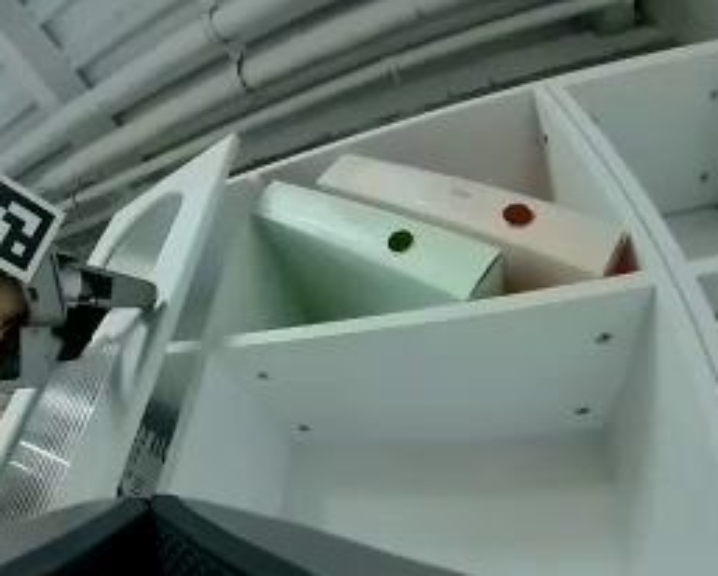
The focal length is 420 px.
1. What depth would a depth sensor at the camera report for the pale green box located at <381, 247>? A rough figure will do.
0.43 m
2. Measure the straight-line distance from the spot at <311, 541> to the pale green box located at <381, 247>. A rough figure will do.
0.36 m
3. depth of the spot at <82, 113>
A rough figure will do.
1.11 m
